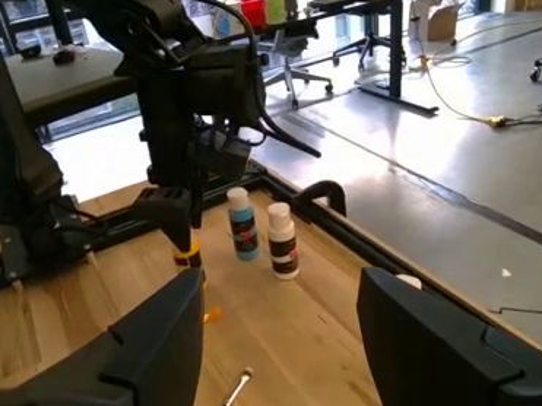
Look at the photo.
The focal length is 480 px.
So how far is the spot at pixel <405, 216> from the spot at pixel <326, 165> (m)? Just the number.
0.66
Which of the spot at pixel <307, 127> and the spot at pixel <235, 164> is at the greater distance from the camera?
spot at pixel <307, 127>
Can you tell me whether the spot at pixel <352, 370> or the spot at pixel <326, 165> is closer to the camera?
spot at pixel <352, 370>
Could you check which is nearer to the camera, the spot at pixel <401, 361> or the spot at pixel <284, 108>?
spot at pixel <401, 361>
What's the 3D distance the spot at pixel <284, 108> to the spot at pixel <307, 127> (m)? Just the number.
0.43
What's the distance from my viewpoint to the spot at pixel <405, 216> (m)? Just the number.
2.22
